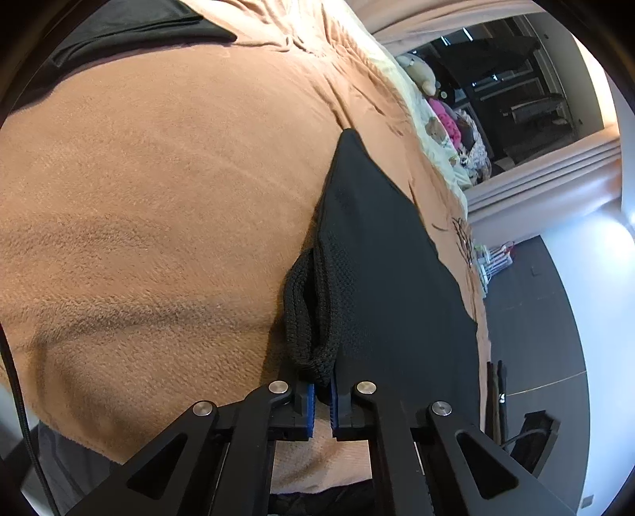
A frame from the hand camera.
**Question:** Roughly how far is the point at (x=261, y=408) from the point at (x=479, y=297) in the actual scene (inches)?
**Answer:** 41.8 inches.

**Question:** depth from camera for the point at (x=242, y=112)
Answer in inches.
**Answer:** 6.2 inches.

**Question:** Work out how far the point at (x=479, y=297) is from the camera's viewpoint. Answer in inches.
**Answer:** 34.2 inches.

**Question:** From the camera's viewpoint, is the point at (x=216, y=79) closer in than the point at (x=182, y=370)?
**Answer:** No.

**Question:** Need the farther of the point at (x=188, y=128) and the point at (x=394, y=148) from the camera.
**Answer:** The point at (x=394, y=148).

